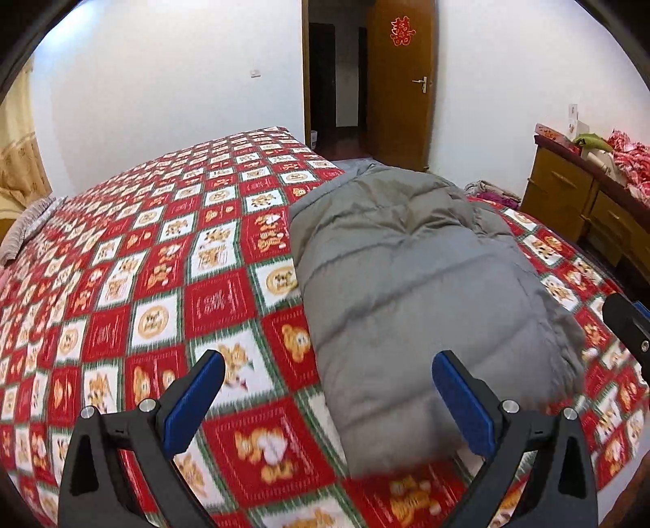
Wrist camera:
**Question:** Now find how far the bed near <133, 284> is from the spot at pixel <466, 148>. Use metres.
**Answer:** The estimated distance from the bed near <133, 284> to the spot at pixel <466, 148> is 2.083 meters.

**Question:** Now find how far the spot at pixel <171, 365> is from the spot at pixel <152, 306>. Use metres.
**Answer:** The estimated distance from the spot at pixel <171, 365> to the spot at pixel <152, 306> is 0.091 meters.

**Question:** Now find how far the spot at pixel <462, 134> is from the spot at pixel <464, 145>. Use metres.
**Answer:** The estimated distance from the spot at pixel <462, 134> to the spot at pixel <464, 145> is 0.095 meters.

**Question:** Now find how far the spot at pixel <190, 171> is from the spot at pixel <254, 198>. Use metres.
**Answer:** The estimated distance from the spot at pixel <190, 171> to the spot at pixel <254, 198> is 0.361 meters.

